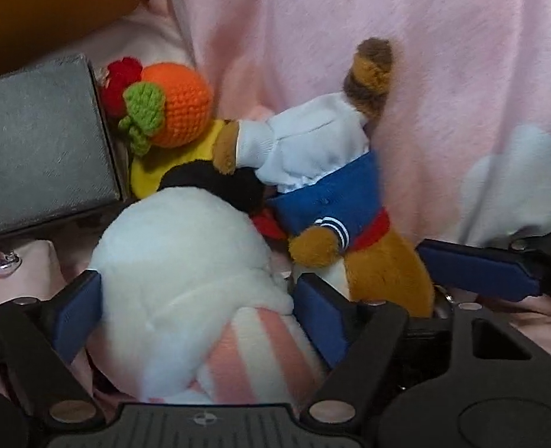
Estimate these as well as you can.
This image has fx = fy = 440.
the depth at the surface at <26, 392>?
6 centimeters.
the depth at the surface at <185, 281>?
13 centimeters.
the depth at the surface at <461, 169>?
17 centimeters.
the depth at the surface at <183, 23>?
21 centimeters.
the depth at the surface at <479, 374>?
7 centimeters.
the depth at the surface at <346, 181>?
15 centimeters.
